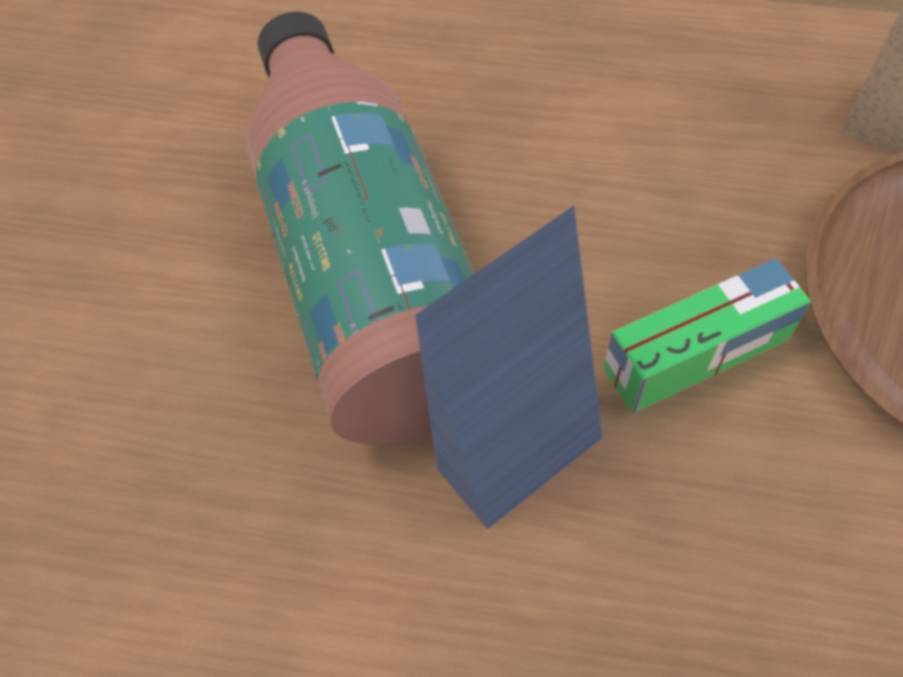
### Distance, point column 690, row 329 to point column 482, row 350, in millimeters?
Approximately 95 mm

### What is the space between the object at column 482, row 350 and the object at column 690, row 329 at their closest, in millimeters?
Approximately 14 mm

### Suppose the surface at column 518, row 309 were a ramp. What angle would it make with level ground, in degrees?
Approximately 76°

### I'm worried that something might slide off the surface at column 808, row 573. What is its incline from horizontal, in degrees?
Approximately 0°

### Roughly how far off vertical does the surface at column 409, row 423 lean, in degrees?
Approximately 0°

